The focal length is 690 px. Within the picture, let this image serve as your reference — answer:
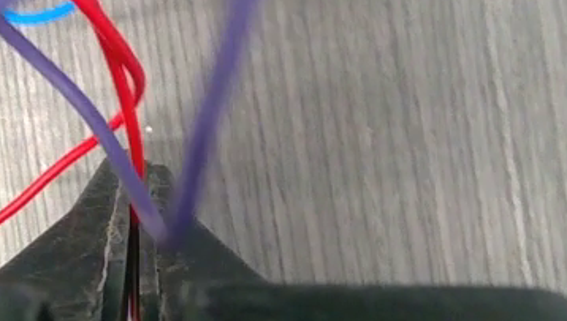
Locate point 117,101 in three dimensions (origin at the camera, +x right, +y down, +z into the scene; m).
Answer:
(-0.038, -0.013, 0.153)

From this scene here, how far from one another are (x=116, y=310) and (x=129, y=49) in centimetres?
8.4

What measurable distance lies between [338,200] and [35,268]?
0.299ft

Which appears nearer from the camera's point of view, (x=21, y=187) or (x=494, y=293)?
(x=494, y=293)

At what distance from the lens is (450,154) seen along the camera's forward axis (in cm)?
16.6

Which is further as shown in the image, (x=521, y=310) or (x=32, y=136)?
(x=32, y=136)

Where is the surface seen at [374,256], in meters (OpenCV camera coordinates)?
(0.020, 0.022, 0.167)

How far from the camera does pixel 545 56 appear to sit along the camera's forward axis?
0.167m

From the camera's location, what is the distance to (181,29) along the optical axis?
15.4 cm

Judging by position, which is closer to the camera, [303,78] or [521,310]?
[521,310]

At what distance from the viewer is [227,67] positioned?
0.513 ft

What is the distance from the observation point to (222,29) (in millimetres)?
155

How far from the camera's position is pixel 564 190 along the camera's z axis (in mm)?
171

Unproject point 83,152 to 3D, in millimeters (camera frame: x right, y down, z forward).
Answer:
(-46, -2, 154)

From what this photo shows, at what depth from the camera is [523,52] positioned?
6.53 inches

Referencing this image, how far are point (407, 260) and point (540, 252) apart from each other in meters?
0.030

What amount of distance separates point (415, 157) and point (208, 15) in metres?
0.057

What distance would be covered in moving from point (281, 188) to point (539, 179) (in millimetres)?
58

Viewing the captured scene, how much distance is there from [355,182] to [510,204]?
1.39 inches

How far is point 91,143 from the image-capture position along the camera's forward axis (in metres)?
0.153

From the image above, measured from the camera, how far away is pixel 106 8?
15.1cm
